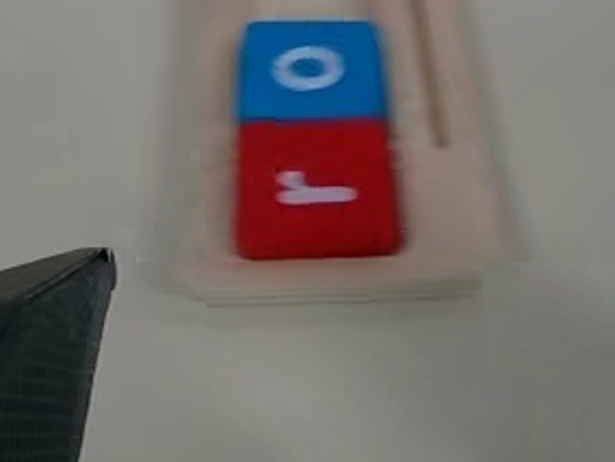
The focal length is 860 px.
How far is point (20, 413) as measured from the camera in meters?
0.073

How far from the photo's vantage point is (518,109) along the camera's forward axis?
7.33 inches

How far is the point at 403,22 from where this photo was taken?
0.668ft

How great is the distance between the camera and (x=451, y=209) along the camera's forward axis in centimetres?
16.9

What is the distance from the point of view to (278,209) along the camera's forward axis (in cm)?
16.3

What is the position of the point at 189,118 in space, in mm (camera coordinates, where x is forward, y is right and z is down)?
(190, -26, -25)

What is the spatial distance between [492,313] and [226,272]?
0.165 ft

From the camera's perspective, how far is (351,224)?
0.161 m

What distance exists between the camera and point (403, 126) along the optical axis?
181 mm

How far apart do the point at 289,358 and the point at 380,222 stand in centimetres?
3.1

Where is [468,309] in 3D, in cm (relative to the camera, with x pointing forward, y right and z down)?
(15.8, 3.0, 1.5)

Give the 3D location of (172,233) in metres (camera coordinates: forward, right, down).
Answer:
(0.171, -0.027, 0.001)

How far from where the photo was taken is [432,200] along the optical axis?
0.170 metres

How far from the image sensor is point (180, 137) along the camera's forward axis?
18.6 cm
